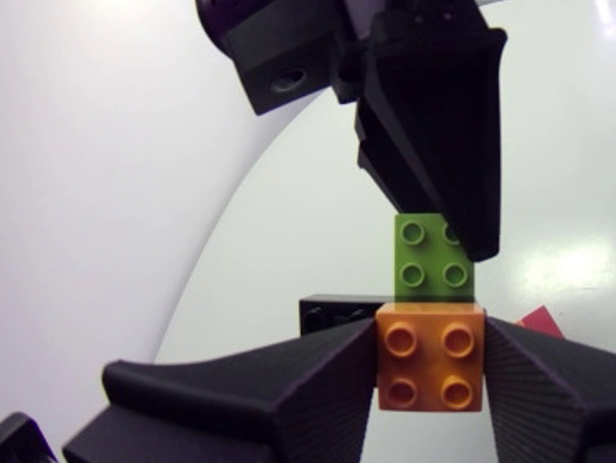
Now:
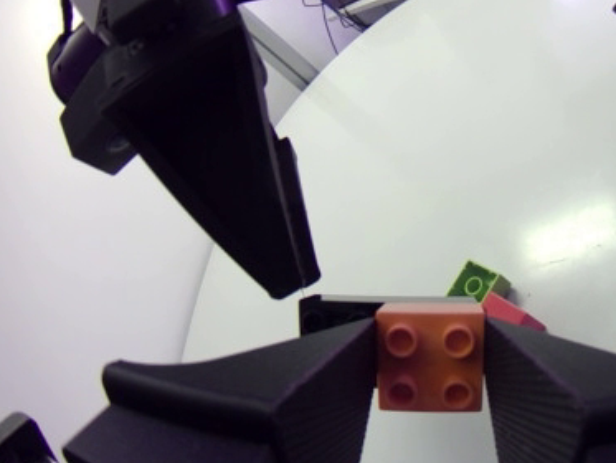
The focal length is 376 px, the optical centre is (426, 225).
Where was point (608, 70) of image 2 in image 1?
out of view
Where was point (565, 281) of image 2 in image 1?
[594, 308]
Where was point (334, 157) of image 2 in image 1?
hidden
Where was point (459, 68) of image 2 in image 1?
[515, 92]
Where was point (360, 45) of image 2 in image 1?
hidden
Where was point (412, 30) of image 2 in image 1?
hidden
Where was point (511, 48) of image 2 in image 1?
[567, 85]
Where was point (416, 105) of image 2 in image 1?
hidden
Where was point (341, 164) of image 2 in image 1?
hidden
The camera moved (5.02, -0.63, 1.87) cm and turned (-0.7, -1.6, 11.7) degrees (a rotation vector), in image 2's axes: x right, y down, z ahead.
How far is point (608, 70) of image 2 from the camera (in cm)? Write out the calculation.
Match in image 1: out of view, so can't triangulate
Depth by eye ≈ 29.5 cm
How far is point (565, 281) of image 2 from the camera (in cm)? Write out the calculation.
Match in image 1: (594, 308)
Lens distortion: too large to triangulate
Depth by eye ≈ 23.3 cm
